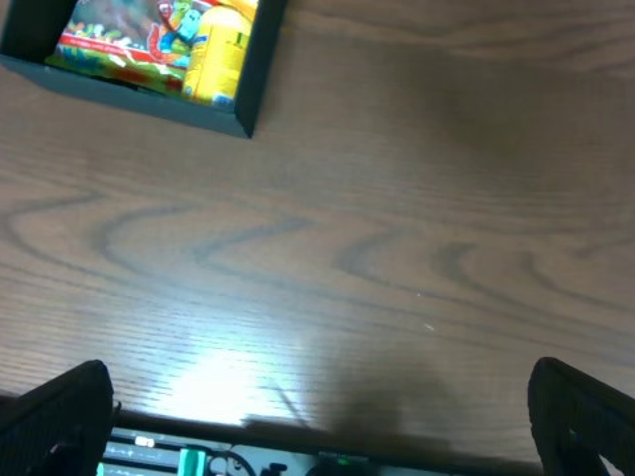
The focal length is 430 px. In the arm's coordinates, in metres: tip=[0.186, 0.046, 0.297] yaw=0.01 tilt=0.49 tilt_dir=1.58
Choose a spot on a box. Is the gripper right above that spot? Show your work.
Box: pixel (36, 19)
Going straight down, the gripper lands at: (314, 293)
Offset right in the image ≈ -0.249 m
Offset up in the image ≈ 0.240 m
Image right, in the arm's axes = (cos(yaw), sin(yaw)) = (cos(0.01), sin(0.01)) = (1.000, 0.010)
Image up, in the arm's axes = (-sin(yaw), cos(yaw)) = (-0.010, 1.000)
Move = offset right × image right + offset up × image up = -0.249 × (1.000, 0.010) + 0.240 × (-0.010, 1.000) = (-0.251, 0.238) m
Target = tip + move = (0.186, 0.046) + (-0.251, 0.238) = (-0.065, 0.284) m
Length of the move = √((-0.251)² + 0.238²) = 0.346 m
Lined up (within 0.02 m)? 0.346 ≥ 0.02, so no
